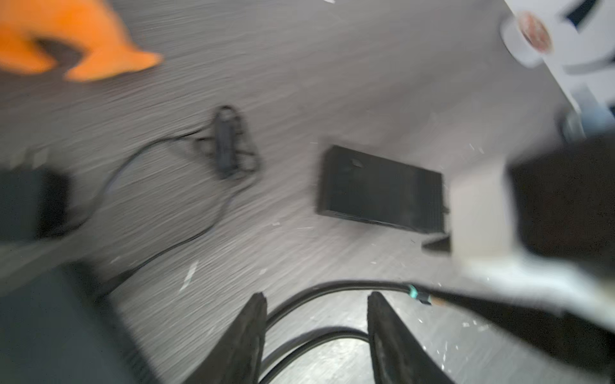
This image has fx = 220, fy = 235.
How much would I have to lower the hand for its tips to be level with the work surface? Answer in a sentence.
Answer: The drop is 12.0 centimetres.
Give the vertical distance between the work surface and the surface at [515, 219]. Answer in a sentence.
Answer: Its height is 17.9 centimetres.
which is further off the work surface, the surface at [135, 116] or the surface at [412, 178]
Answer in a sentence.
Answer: It's the surface at [412, 178].
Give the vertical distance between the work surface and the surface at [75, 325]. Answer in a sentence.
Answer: Its height is 2.5 centimetres.
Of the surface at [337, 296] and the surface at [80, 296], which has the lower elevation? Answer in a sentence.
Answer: The surface at [337, 296] is lower.
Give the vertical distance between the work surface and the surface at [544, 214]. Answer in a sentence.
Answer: Its height is 18.5 centimetres.
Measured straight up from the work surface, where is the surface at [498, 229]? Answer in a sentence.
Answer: It's 17.5 centimetres up.
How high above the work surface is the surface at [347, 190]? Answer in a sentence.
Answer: It's 2.7 centimetres up.
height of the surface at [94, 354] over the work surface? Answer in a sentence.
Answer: It's 2.5 centimetres up.
